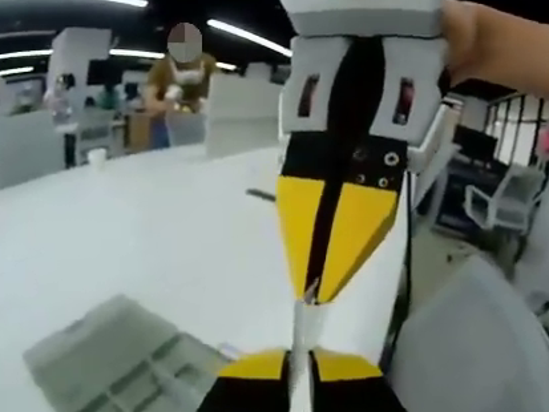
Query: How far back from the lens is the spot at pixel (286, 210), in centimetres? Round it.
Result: 11
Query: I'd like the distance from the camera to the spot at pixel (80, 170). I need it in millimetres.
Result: 913
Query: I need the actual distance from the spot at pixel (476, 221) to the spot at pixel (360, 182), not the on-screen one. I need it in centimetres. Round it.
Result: 244
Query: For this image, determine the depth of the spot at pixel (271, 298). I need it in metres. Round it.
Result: 0.39
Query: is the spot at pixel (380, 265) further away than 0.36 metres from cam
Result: Yes.
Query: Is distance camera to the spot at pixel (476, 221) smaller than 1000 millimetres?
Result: No.
